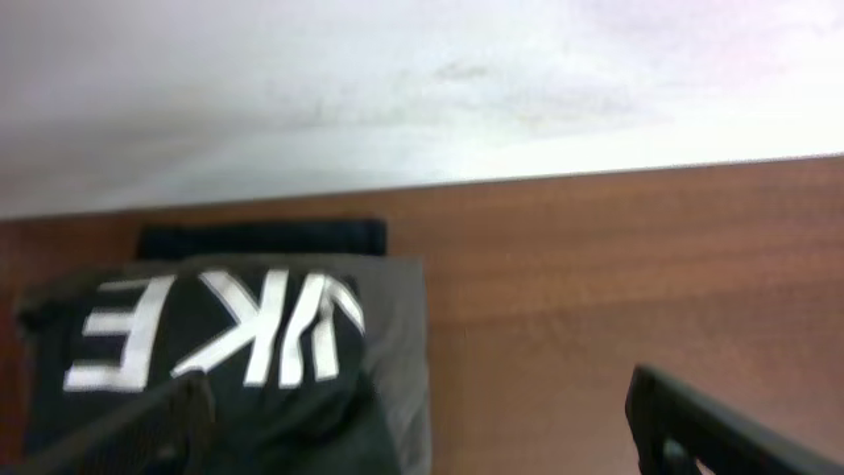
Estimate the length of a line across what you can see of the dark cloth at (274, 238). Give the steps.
Real size ≈ 24.9 cm
Endpoints: (138, 241), (385, 236)
Apparent size = √((385 − 138)² + (241 − 236)²) = 247 px
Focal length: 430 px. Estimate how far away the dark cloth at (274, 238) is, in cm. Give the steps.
Depth = focal length × real size ÷ apparent size = 430 × 24.9 ÷ 247 = 43.3 cm
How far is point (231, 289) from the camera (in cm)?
29.0
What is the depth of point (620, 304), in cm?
43.7
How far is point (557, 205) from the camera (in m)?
0.474
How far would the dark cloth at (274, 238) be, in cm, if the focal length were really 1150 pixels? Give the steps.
Depth = focal length × real size ÷ apparent size = 1150 × 24.9 ÷ 247 = 115.9 cm
